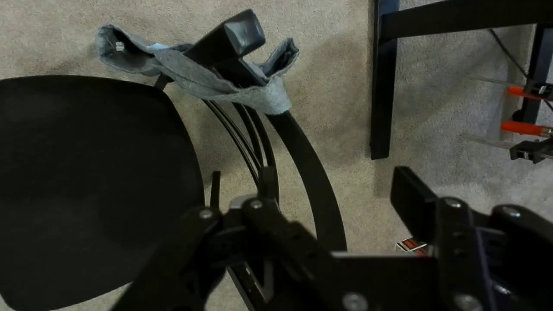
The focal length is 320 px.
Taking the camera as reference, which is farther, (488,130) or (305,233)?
(488,130)

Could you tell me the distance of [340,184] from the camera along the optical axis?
1.34m

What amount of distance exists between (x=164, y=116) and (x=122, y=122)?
7.6 centimetres

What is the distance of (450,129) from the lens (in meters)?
1.41

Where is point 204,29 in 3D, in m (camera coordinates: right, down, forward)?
(-0.240, -0.411, 1.027)

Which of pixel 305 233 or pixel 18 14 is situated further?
pixel 18 14

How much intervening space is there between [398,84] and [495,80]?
0.46 metres

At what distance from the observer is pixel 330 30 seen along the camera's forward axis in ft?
3.73

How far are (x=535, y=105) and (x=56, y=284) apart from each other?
6.002 feet

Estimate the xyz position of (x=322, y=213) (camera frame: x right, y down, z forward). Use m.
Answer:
(0.046, 0.061, 0.336)

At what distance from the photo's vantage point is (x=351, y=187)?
1365mm

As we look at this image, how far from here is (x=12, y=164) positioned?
54.9 cm

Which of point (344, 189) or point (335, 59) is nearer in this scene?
point (335, 59)

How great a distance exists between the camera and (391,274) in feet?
0.29

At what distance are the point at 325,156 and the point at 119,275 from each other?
845 millimetres

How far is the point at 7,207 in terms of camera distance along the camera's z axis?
0.56m

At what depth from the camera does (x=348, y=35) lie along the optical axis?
1.16 m
